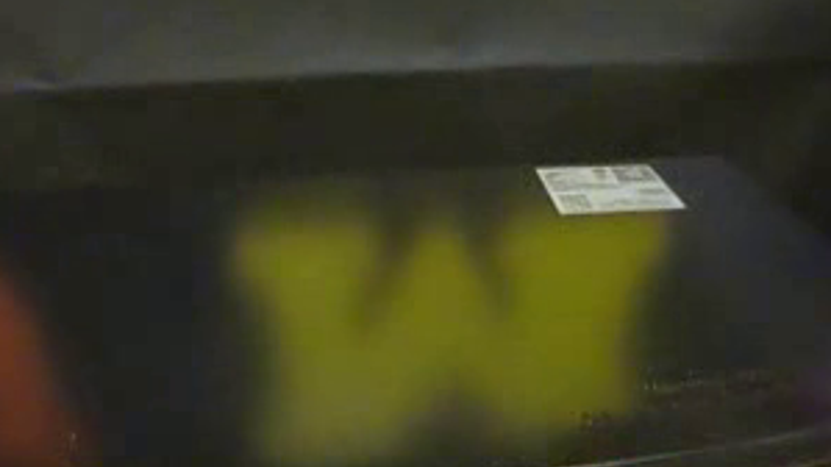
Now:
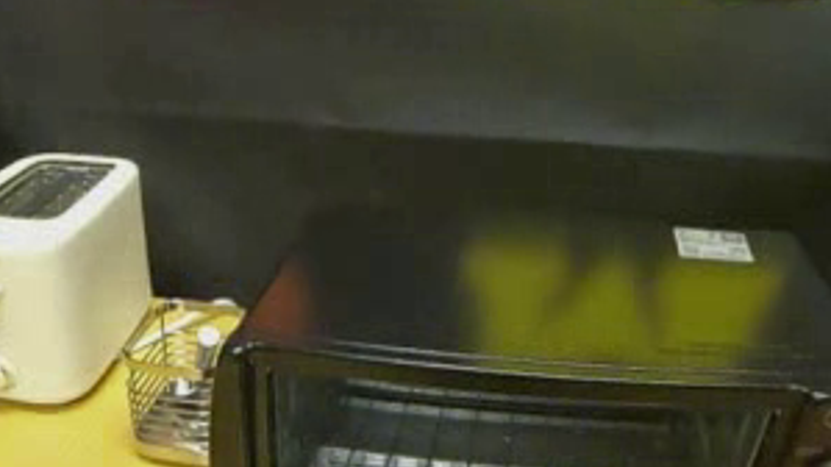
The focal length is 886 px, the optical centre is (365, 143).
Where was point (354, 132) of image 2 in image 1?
[56, 97]
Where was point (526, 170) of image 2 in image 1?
[301, 123]
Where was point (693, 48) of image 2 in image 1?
out of view
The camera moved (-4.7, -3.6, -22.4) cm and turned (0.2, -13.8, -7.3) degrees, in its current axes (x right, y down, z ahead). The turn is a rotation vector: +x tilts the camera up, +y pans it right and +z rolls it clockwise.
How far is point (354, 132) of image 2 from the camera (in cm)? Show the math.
In image 1: (56, 97)
Lens distortion: too large to triangulate
Depth ≈ 79.9 cm
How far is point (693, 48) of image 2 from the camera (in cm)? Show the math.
In image 1: out of view, so can't triangulate
Depth ≈ 73.6 cm
